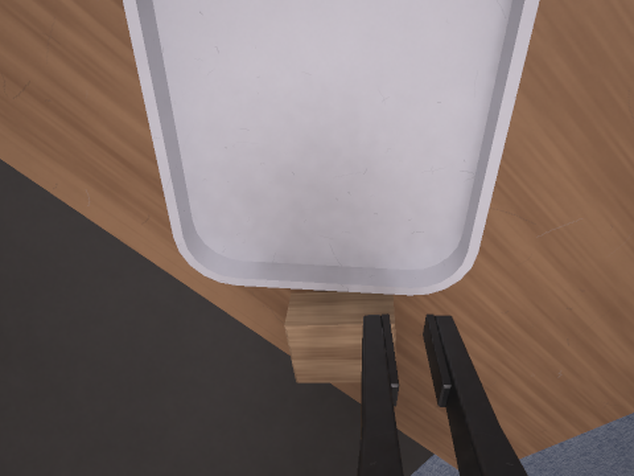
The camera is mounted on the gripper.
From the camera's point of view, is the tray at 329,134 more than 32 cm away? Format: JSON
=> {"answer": false}
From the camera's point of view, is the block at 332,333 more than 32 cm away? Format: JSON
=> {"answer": false}
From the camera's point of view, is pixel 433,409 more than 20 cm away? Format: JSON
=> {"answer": true}
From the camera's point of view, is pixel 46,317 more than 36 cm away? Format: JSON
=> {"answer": false}
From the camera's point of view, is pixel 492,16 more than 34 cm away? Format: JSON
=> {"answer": false}
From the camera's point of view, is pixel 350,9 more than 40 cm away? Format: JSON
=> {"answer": false}
